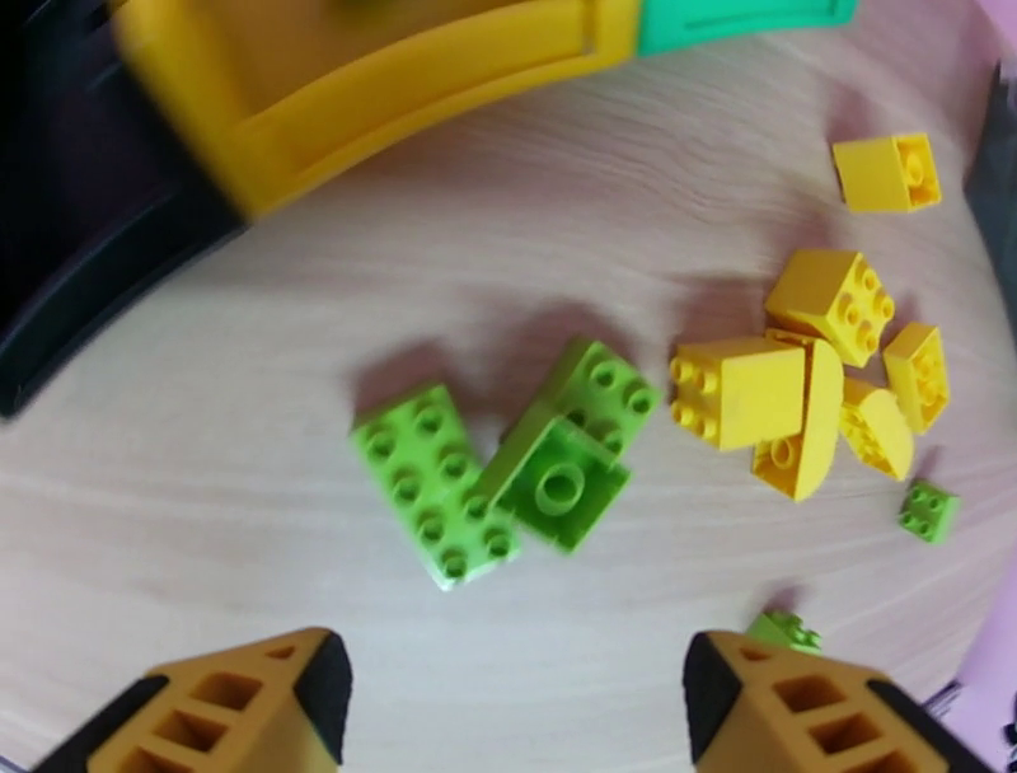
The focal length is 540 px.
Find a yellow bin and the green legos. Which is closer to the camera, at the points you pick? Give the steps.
Yellow bin: pixel (380, 76), depth ≈ 10.9 cm
Green legos: pixel (437, 490), depth ≈ 16.3 cm
Depths: 10.9 < 16.3
Closer: yellow bin
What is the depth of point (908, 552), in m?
0.268
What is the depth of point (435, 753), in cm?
21.6
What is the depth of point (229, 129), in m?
0.095
